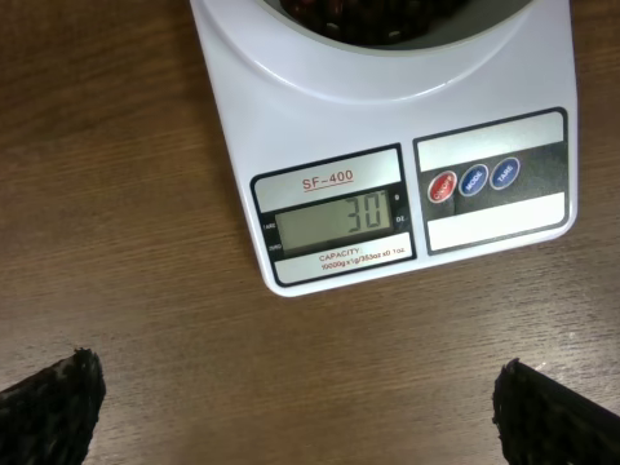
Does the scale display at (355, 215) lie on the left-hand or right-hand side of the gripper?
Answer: Right.
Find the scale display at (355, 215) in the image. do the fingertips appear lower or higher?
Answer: Lower.
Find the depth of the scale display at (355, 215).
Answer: Roughly 19 centimeters.
